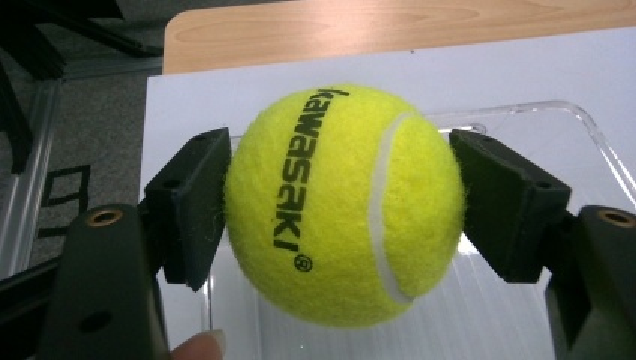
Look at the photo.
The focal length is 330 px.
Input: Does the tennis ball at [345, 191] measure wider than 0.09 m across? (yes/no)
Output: No
